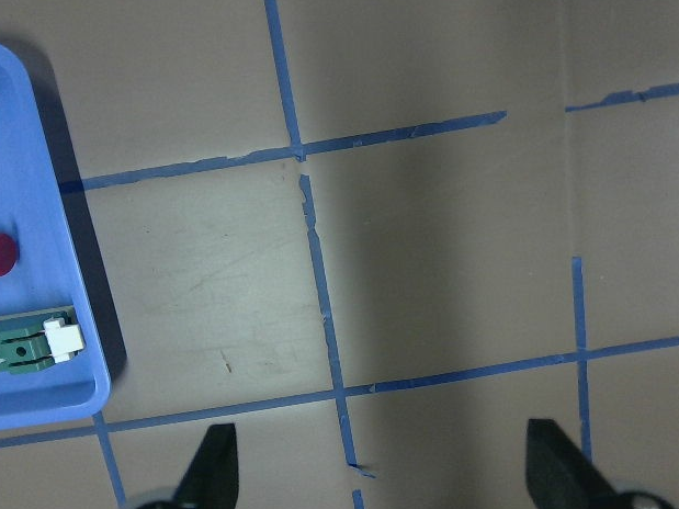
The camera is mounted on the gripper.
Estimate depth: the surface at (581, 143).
Roughly 432 millimeters from the viewpoint.
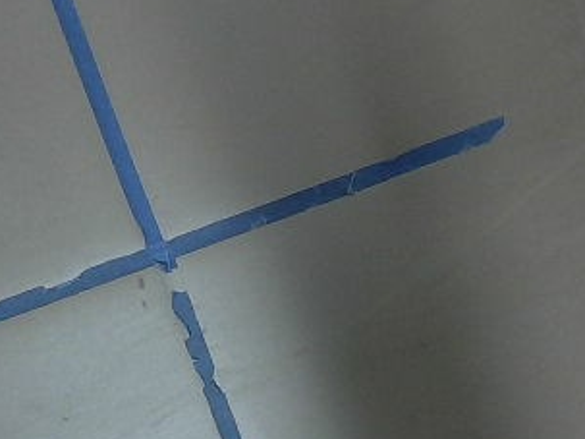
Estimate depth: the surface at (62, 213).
Roughly 440 millimeters from the viewpoint.
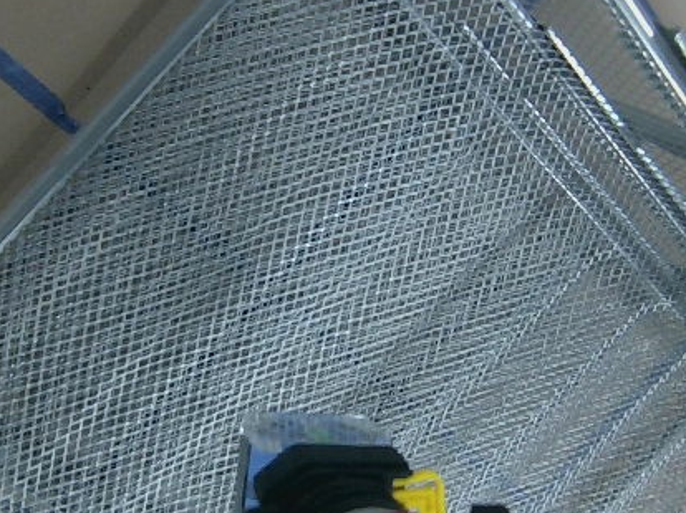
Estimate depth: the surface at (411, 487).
Roughly 193 millimeters from the viewpoint.
